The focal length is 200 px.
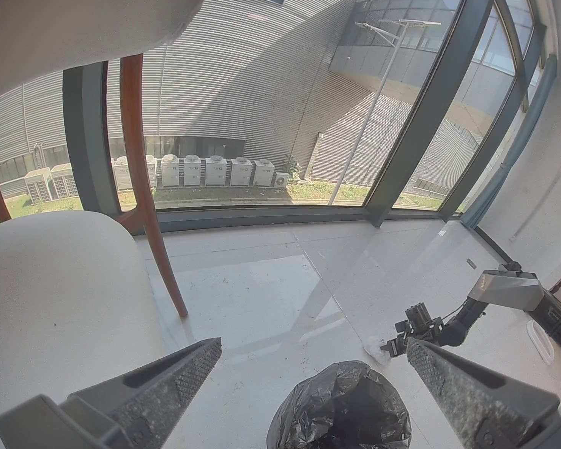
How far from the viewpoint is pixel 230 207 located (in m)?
0.93

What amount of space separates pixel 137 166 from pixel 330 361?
672 mm

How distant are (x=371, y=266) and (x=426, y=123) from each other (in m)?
0.88

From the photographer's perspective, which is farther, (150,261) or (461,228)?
(461,228)

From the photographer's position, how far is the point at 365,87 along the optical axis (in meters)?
0.78

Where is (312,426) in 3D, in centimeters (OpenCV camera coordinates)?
(3.8, 30.1, 20.5)

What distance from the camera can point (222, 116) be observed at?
2.249ft

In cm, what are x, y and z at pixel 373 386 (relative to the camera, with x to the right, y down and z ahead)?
(16.8, 30.2, 27.0)

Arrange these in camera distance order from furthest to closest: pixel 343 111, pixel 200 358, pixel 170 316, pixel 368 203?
pixel 368 203, pixel 343 111, pixel 170 316, pixel 200 358

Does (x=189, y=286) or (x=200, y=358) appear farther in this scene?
(x=189, y=286)

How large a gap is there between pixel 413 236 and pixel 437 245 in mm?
282

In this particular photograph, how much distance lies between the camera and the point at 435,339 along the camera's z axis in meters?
0.32

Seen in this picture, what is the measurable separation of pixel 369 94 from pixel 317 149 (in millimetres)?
381

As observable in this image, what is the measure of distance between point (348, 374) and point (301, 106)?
897 millimetres

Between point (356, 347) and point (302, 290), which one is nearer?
point (356, 347)

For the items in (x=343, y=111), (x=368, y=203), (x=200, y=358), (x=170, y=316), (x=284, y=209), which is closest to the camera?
(x=200, y=358)

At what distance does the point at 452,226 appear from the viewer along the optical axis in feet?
6.23

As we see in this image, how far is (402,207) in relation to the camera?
5.108ft

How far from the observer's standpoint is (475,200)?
195.7cm

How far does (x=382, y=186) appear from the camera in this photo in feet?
3.90

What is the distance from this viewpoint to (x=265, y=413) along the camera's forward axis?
1.204 feet

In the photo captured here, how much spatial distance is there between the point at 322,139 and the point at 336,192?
1.181 ft

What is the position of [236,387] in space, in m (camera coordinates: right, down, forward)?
(-0.127, 0.414, 0.409)
